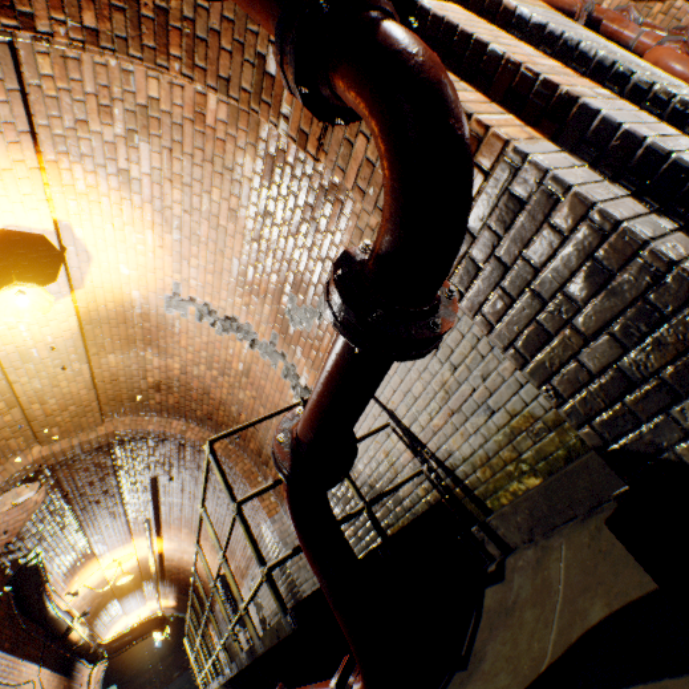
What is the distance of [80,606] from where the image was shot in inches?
492

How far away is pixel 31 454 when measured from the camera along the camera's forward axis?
20.6 feet

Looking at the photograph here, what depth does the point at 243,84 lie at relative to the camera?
2.40 m

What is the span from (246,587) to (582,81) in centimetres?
1164

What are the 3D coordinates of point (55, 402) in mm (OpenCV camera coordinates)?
(-3876, 762, 5758)

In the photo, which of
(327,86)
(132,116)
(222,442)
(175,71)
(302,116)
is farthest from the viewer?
(222,442)

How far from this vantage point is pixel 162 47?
241 cm

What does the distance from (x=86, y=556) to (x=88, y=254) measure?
31.1ft

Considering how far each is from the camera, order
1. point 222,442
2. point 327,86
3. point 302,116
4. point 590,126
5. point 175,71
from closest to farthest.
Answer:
1. point 327,86
2. point 590,126
3. point 302,116
4. point 175,71
5. point 222,442

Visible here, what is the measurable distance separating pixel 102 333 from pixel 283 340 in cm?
245

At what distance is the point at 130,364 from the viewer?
5.96m

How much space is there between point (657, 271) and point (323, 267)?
9.16 feet

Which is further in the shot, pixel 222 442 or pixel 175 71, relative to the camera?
pixel 222 442

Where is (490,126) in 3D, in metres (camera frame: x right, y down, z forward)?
(0.53, -0.79, 1.47)

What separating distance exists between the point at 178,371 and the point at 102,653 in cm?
1414

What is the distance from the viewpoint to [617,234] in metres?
1.26

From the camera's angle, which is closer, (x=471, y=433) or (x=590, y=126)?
(x=590, y=126)

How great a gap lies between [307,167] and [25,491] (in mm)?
8018

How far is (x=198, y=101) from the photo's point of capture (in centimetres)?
327

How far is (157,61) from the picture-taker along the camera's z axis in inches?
97.5

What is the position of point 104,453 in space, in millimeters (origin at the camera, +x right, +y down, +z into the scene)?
(-4103, 1831, 7407)

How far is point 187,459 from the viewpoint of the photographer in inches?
327

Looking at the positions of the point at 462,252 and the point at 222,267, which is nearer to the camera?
the point at 462,252
